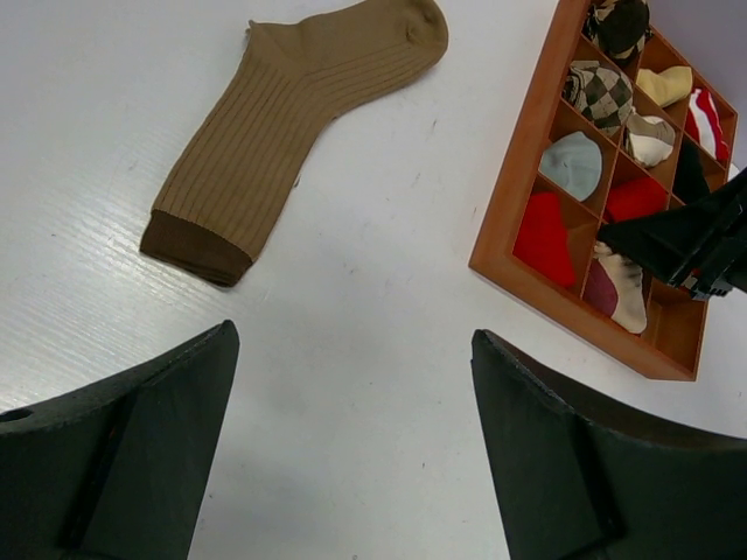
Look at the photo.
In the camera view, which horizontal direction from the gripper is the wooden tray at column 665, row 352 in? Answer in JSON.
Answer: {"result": "right"}
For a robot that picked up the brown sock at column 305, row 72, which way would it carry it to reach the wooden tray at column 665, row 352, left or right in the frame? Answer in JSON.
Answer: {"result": "right"}
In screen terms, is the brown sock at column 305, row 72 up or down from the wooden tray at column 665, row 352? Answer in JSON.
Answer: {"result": "up"}
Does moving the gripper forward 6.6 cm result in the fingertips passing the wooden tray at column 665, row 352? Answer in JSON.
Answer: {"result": false}
